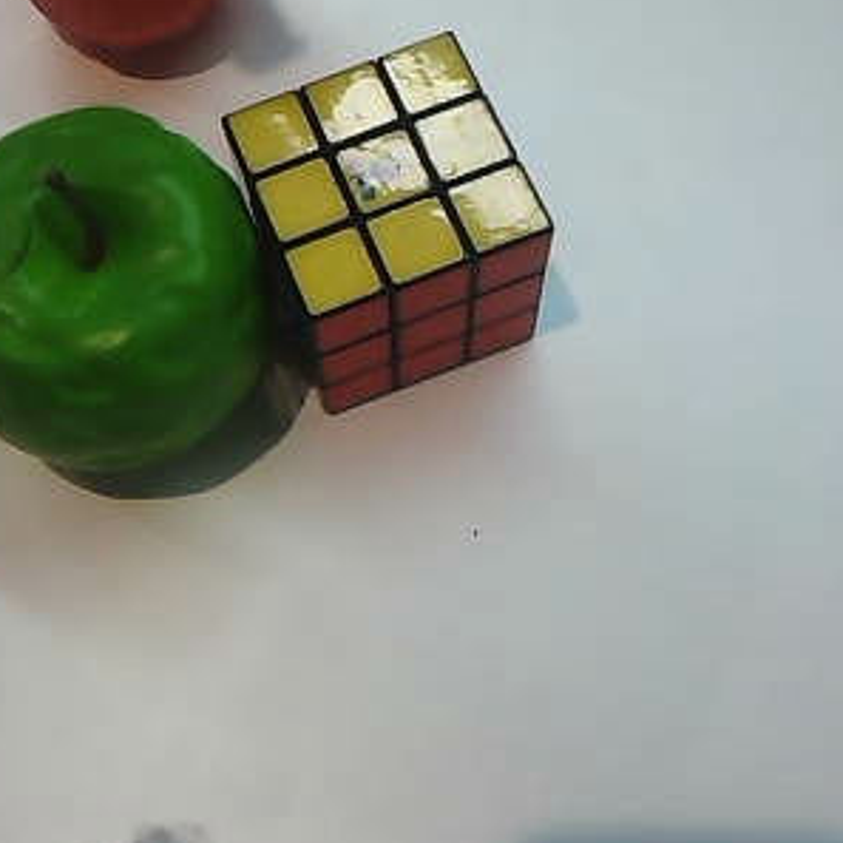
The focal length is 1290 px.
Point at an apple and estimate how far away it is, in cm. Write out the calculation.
Location: (97, 322)
Edge pixels: (39, 124), (152, 463)
Apparent span = √((152 − 39)² + (463 − 124)²) = 357 px
Real span ≈ 7.9 cm
Distance = focal length × real span / apparent span = 1290 × 7.9 / 357 = 28.5 cm
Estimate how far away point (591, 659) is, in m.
0.296
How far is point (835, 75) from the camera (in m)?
0.344
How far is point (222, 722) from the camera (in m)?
0.301
